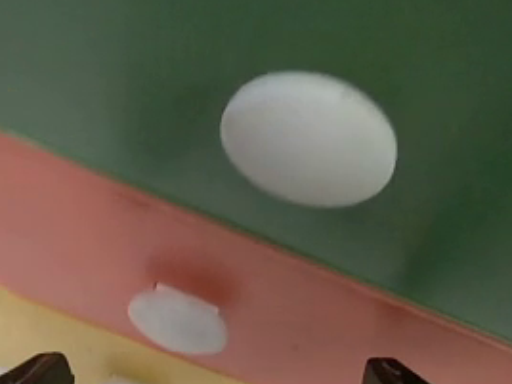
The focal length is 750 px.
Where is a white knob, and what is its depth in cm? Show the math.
Location: (178, 321)
Opposite edges: (130, 302), (225, 342)
Size in the image = √((225 - 130)² + (342 - 302)²) = 103 px
Actual size ≈ 2.3 cm
Distance = focal length × actual size / size in the image = 750 × 2.3 / 103 = 16.7 cm
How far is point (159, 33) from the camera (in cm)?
9.2
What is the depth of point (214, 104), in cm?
10.0
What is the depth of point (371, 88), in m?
0.090
